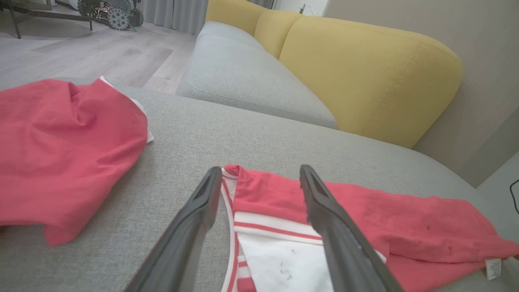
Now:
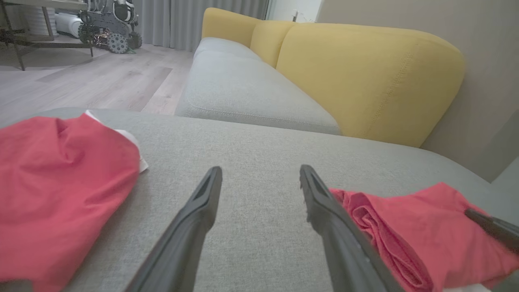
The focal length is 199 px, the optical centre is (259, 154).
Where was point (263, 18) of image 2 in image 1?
[270, 7]
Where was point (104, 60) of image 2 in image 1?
[103, 35]
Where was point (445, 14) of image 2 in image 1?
[449, 20]
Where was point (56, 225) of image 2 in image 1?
[70, 180]
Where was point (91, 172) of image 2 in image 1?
[102, 136]
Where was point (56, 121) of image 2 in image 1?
[69, 84]
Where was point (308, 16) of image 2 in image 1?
[315, 10]
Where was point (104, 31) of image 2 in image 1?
[105, 5]
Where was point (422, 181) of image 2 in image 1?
[410, 177]
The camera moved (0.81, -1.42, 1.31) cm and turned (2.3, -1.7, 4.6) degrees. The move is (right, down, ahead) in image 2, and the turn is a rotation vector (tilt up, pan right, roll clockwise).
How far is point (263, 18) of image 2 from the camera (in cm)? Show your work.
In image 1: (270, 7)
Lens distortion: small
Without the rotation = (270, 7) rotated by (-2.3, 1.7, -4.6) degrees = (264, 18)
Disparity in x = 264 - 263 = 1 px, too small to triangulate
Estimated depth ≈ 313.9 cm
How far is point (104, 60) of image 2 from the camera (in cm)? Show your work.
In image 1: (103, 35)
Lens distortion: too large to triangulate
Estimated depth ≈ 182.8 cm
